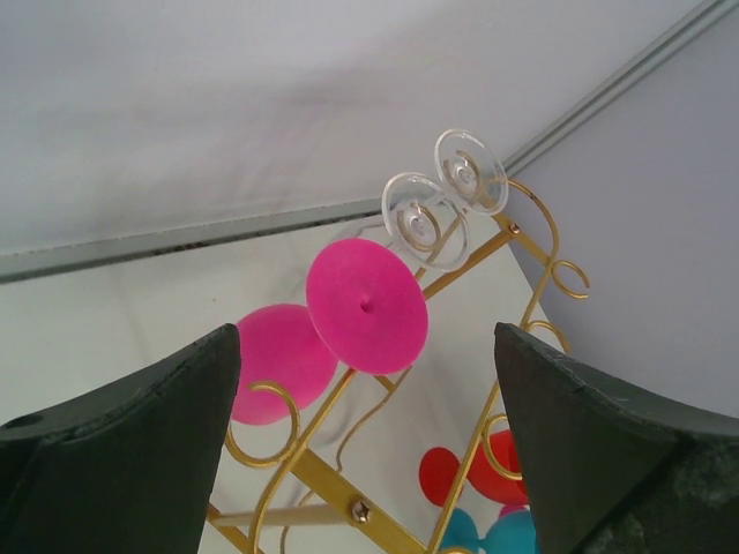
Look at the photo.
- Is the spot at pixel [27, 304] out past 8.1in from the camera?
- yes
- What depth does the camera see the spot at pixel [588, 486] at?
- around 8.5cm
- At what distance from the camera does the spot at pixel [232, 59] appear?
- around 34.6cm
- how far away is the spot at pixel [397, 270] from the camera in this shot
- around 25.5cm
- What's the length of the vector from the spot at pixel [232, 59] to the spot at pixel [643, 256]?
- around 71.8cm
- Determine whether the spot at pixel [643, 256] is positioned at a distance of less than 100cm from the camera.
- yes
